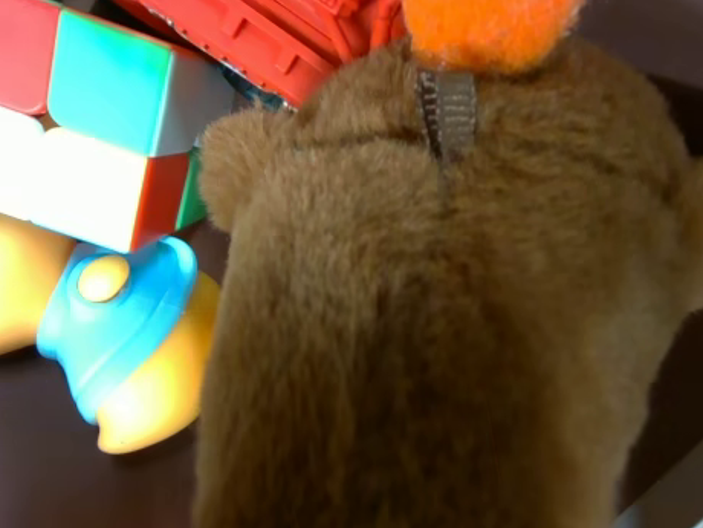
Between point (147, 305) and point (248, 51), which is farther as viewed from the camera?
point (147, 305)

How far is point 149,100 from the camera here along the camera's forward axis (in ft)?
0.373

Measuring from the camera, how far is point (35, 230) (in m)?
0.146

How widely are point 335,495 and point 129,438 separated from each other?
11.2cm

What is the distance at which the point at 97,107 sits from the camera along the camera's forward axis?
115 mm

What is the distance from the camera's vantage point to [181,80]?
11.6 centimetres

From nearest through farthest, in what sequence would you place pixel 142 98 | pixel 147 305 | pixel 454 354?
pixel 454 354
pixel 142 98
pixel 147 305

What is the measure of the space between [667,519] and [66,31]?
0.496 feet

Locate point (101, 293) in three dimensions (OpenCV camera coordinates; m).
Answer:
(-0.067, 0.008, 0.138)

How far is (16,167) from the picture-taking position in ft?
0.399

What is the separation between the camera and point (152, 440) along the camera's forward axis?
0.148 metres

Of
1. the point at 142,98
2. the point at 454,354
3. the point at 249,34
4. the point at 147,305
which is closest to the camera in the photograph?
the point at 454,354

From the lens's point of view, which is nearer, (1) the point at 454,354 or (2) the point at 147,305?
(1) the point at 454,354

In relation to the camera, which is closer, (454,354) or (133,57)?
(454,354)

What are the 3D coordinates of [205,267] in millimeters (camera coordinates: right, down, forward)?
(-43, 1, 152)

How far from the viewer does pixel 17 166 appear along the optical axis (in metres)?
0.122

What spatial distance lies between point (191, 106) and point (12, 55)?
37 mm

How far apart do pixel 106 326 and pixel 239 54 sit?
0.282 feet

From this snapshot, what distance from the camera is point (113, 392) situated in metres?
0.142

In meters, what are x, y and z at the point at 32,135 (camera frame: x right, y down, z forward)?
(-0.073, -0.029, 0.119)

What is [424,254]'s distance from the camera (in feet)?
0.199

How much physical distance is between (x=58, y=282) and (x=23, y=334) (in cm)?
1.8
